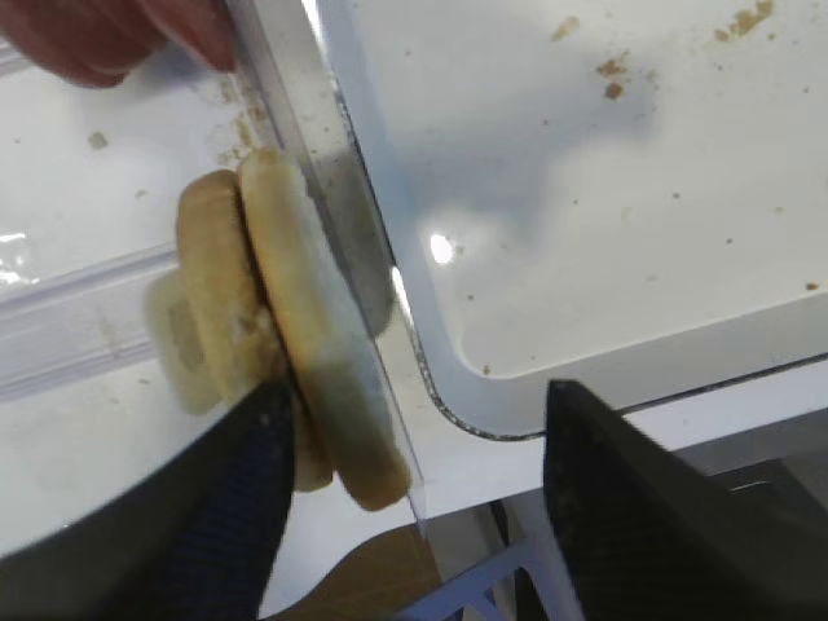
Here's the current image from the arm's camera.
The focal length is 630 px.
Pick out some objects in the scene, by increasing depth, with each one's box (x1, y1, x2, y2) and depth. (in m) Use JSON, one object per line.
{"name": "bread slice", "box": [238, 149, 410, 510], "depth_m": 0.121}
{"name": "bread slice", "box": [176, 171, 332, 490], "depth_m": 0.132}
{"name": "white tray", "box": [318, 0, 828, 437], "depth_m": 0.214}
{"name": "clear plastic container", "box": [0, 41, 277, 554], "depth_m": 0.230}

